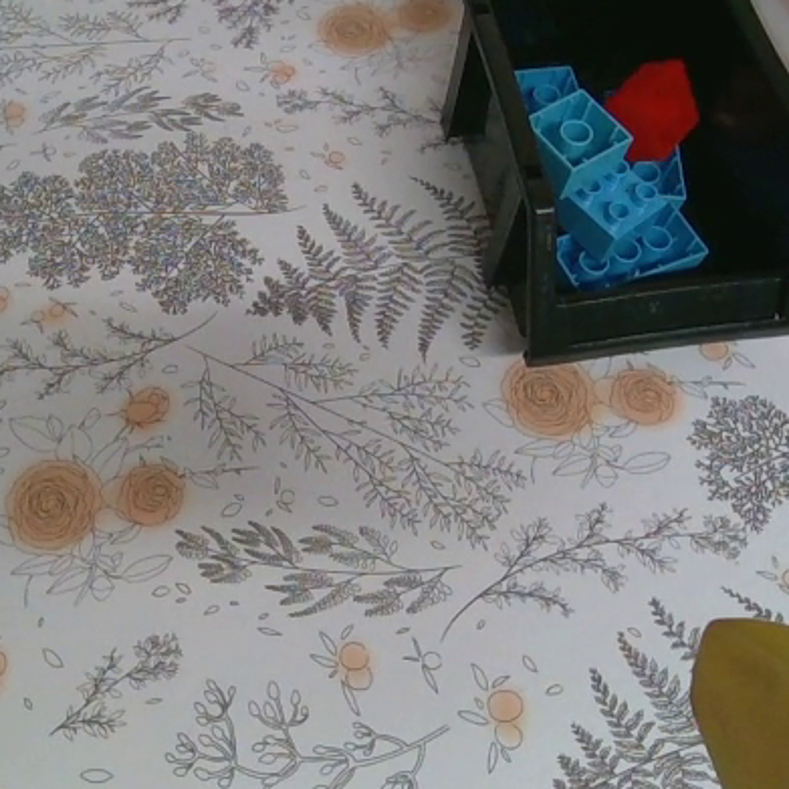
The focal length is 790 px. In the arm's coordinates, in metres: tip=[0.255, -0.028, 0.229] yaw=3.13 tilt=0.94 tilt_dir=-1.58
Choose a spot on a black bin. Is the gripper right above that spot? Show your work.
Black bin: pixel (610, 9)
Where the gripper would land: (307, 746)
Error right in the picture ≈ 0.151 m
Error up in the picture ≈ 0.314 m
Picture right, in the arm's axes = (cos(yaw), sin(yaw)) = (cos(3.13), sin(3.13)) = (-1.000, 0.012)
Picture up, in the arm's axes = (-sin(yaw), cos(yaw)) = (-0.012, -1.000)
Move = error right × picture right + error up × picture up = 0.151 × (-1.000, 0.012) + 0.314 × (-0.012, -1.000) = (-0.155, -0.312) m
Target = tip + move = (0.255, -0.028) + (-0.155, -0.312) = (0.100, -0.340) m
Length of the move = √((-0.155)² + (-0.312)²) = 0.348 m
Lined up (within 0.02 m)? 0.348 ≥ 0.02, so no
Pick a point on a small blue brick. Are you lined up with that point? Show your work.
Small blue brick: pixel (584, 140)
Where the gripper would land: (307, 746)
Error right in the picture ≈ 0.127 m
Error up in the picture ≈ 0.238 m
Picture right, in the arm's axes = (cos(yaw), sin(yaw)) = (cos(3.13), sin(3.13)) = (-1.000, 0.012)
Picture up, in the arm's axes = (-sin(yaw), cos(yaw)) = (-0.012, -1.000)
Move = error right × picture right + error up × picture up = 0.127 × (-1.000, 0.012) + 0.238 × (-0.012, -1.000) = (-0.130, -0.236) m
Target = tip + move = (0.255, -0.028) + (-0.130, -0.236) = (0.125, -0.264) m
Length of the move = √((-0.130)² + (-0.236)²) = 0.269 m
Lined up (within 0.02 m)? 0.269 ≥ 0.02, so no
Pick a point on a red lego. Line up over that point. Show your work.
Red lego: pixel (654, 107)
Where the gripper would land: (307, 746)
Error right in the picture ≈ 0.160 m
Error up in the picture ≈ 0.253 m
Picture right, in the arm's axes = (cos(yaw), sin(yaw)) = (cos(3.13), sin(3.13)) = (-1.000, 0.012)
Picture up, in the arm's axes = (-sin(yaw), cos(yaw)) = (-0.012, -1.000)
Move = error right × picture right + error up × picture up = 0.160 × (-1.000, 0.012) + 0.253 × (-0.012, -1.000) = (-0.163, -0.251) m
Target = tip + move = (0.255, -0.028) + (-0.163, -0.251) = (0.092, -0.279) m
Length of the move = √((-0.163)² + (-0.251)²) = 0.299 m
Lined up already (within 0.02 m)? 0.299 ≥ 0.02, so no
